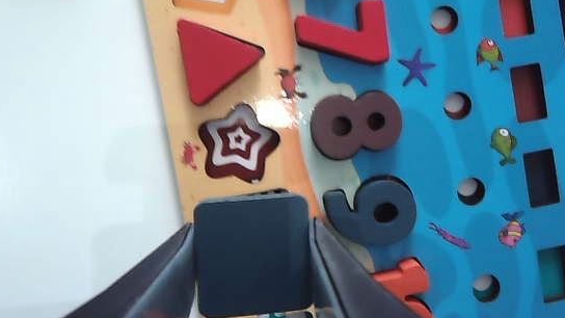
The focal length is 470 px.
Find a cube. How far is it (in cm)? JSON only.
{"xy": [252, 254], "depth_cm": 11.4}
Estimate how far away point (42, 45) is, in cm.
20.1
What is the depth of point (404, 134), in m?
0.214
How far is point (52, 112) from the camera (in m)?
0.204
